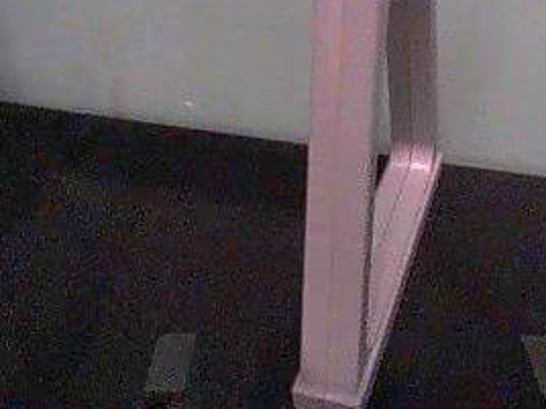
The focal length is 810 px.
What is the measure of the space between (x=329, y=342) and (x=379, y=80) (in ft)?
0.314

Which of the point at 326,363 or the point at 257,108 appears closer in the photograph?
the point at 326,363

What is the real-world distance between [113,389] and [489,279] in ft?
0.530

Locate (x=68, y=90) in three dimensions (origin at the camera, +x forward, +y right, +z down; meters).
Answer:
(0.491, -0.124, -0.070)

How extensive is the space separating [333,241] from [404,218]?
10.5 cm

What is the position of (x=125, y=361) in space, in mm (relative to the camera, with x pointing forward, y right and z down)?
(327, -57, 60)

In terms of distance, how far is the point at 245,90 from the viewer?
0.451 meters

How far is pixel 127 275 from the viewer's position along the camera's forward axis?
368 mm

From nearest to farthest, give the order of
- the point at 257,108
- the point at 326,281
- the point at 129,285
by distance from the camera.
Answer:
1. the point at 326,281
2. the point at 129,285
3. the point at 257,108

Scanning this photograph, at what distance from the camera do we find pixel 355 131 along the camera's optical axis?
0.251 m

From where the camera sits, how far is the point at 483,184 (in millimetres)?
405

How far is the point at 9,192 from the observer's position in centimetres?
42.6

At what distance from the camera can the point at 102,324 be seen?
1.130ft

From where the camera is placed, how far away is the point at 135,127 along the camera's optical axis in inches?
18.64

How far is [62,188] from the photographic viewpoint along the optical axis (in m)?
0.427

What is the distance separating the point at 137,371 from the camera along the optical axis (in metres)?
0.323

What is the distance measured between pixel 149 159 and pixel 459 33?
0.179 metres

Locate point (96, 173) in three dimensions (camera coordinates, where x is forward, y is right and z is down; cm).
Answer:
(43.6, -9.3, -1.7)

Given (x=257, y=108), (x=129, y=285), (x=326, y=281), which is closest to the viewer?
(x=326, y=281)

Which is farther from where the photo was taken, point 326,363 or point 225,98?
point 225,98

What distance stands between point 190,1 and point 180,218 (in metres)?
0.120

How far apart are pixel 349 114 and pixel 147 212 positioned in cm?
17.9

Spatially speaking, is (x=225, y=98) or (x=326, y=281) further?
(x=225, y=98)
